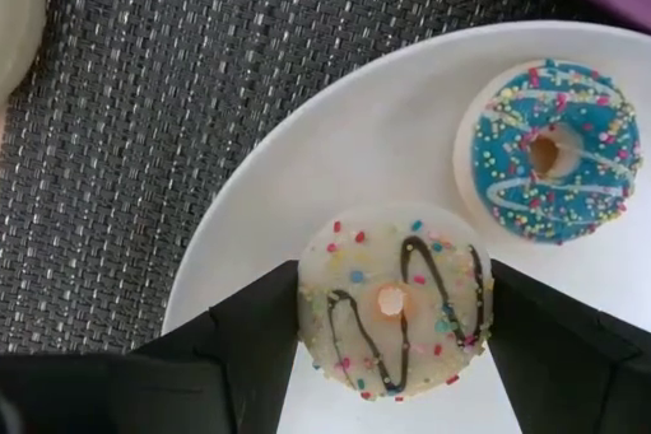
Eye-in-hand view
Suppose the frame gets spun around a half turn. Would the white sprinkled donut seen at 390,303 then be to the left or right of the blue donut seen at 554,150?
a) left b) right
b
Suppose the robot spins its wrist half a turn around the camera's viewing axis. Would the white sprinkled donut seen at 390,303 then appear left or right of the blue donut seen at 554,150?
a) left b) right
b
